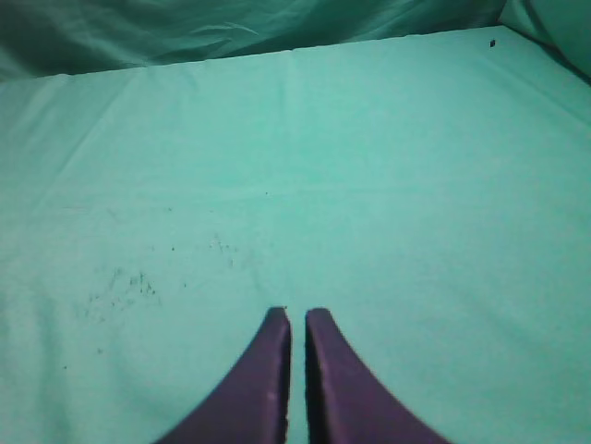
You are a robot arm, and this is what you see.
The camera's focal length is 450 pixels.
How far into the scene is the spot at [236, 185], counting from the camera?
Approximately 41.7 cm.
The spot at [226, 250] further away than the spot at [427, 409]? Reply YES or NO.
YES.
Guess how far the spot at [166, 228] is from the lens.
Approximately 38.1 cm.
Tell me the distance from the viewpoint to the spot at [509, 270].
Approximately 29.7 cm.
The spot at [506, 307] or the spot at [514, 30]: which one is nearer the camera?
The spot at [506, 307].
